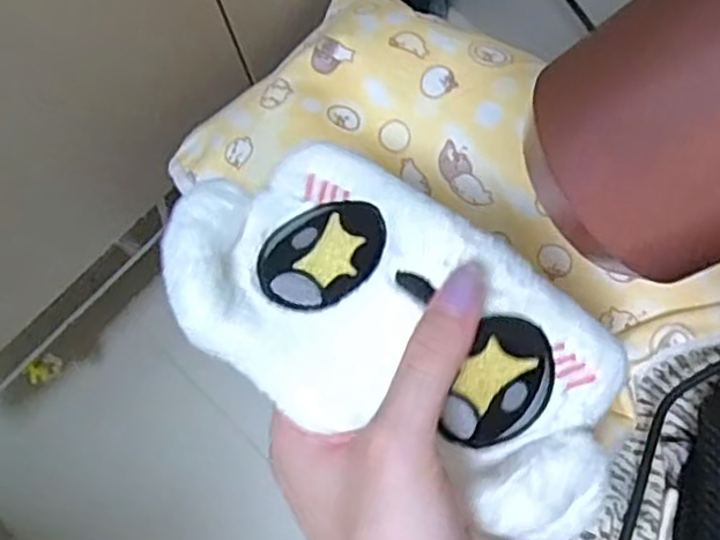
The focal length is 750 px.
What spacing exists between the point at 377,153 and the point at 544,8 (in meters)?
0.47

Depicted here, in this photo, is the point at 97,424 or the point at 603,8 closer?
the point at 603,8

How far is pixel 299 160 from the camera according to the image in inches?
12.06

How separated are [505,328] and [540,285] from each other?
19 mm

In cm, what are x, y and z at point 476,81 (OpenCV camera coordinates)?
(6.5, -10.4, 41.0)

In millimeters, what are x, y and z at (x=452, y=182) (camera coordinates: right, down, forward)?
(51, -49, 414)

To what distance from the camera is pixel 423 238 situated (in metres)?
0.25

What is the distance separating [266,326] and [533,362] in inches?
3.69

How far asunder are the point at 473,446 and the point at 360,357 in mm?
55

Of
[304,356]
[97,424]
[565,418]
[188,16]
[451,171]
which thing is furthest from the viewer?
[97,424]

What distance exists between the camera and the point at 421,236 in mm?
251

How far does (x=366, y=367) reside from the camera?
0.24m

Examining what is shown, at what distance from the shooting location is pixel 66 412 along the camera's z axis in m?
0.95

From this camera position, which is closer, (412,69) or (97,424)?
(412,69)

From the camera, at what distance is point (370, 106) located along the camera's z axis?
0.42 m

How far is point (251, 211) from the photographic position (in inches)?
11.52

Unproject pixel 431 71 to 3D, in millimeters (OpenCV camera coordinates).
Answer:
(40, -111, 417)

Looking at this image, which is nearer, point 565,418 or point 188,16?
point 565,418

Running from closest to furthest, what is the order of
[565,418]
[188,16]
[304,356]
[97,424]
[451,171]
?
1. [304,356]
2. [565,418]
3. [451,171]
4. [188,16]
5. [97,424]

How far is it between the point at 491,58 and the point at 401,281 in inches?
8.69

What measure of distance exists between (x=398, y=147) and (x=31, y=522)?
738 millimetres

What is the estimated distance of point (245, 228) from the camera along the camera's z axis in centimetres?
28.7

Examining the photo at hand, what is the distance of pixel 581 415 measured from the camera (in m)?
0.28
